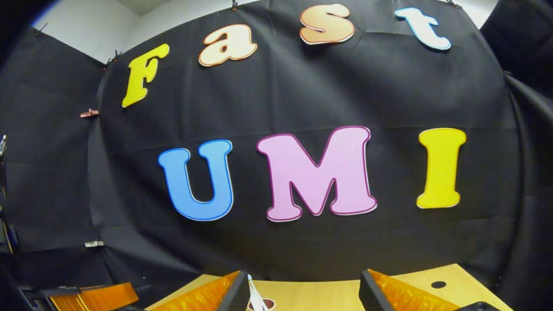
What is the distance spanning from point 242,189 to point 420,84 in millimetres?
765

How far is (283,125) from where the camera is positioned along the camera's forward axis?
730 millimetres

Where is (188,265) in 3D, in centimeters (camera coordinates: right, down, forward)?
(-45.1, 59.2, 89.8)

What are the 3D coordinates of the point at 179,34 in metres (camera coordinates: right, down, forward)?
(-0.469, -0.657, 0.828)

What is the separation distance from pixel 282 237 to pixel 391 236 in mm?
399

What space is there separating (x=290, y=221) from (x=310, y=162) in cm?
24.4

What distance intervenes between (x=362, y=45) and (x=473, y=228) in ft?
2.956

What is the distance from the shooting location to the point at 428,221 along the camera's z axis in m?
0.623

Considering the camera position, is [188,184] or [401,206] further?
[188,184]

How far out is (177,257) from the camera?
0.891 m

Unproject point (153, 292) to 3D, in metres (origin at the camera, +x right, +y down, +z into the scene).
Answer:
(-0.668, 0.756, 0.799)

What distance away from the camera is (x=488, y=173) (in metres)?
0.552

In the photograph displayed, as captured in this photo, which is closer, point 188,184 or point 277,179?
point 277,179

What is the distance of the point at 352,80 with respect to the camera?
26.64 inches

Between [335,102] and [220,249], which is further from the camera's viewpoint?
[220,249]

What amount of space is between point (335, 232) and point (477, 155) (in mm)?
634

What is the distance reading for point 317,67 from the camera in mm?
702

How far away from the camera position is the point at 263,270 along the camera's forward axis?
2.553ft

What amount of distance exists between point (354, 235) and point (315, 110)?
0.504 meters

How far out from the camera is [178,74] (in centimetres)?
82.3

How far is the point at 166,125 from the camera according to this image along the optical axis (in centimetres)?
84.0
